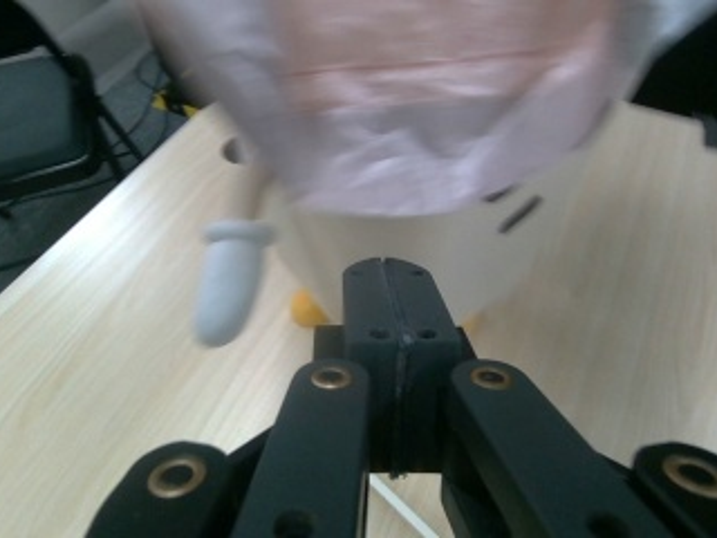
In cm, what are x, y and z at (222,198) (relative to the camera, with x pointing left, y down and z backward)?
(13.4, -7.0, -47.1)

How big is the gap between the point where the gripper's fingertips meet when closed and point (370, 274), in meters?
0.01

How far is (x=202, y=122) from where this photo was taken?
0.54m

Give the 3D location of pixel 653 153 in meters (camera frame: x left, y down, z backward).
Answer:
(-0.299, -0.118, -0.505)

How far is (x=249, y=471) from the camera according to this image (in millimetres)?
62

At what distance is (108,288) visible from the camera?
41.3cm

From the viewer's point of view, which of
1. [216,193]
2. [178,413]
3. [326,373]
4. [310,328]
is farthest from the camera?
[216,193]

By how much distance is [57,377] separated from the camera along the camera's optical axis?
36.5 centimetres

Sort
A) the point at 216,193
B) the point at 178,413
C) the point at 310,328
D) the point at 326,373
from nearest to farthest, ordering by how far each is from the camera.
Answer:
the point at 326,373 → the point at 178,413 → the point at 310,328 → the point at 216,193

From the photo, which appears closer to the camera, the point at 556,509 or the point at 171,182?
the point at 556,509

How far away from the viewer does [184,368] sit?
370mm

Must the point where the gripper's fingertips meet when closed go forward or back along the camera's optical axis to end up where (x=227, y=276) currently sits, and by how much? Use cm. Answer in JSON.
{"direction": "forward", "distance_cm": 6.4}

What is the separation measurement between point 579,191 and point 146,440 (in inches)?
17.12

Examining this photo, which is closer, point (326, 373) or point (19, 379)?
point (326, 373)

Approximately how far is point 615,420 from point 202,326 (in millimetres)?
304

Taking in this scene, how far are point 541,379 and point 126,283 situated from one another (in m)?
0.35

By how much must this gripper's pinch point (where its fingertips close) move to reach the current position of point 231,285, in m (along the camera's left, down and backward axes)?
(0.052, 0.000, -0.064)

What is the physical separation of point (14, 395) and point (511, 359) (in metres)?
0.38

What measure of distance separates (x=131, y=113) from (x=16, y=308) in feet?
4.57

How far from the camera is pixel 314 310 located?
1.252ft

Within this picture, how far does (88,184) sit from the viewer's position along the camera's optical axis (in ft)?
4.60

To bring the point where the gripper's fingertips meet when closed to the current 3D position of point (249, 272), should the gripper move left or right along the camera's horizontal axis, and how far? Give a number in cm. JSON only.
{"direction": "left", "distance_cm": 4.6}

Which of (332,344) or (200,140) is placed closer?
(332,344)

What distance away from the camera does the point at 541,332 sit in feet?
1.27

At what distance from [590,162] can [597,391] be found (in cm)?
24.8

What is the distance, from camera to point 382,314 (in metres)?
0.09

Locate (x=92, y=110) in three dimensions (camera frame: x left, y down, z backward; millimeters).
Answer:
(523, -311, -925)
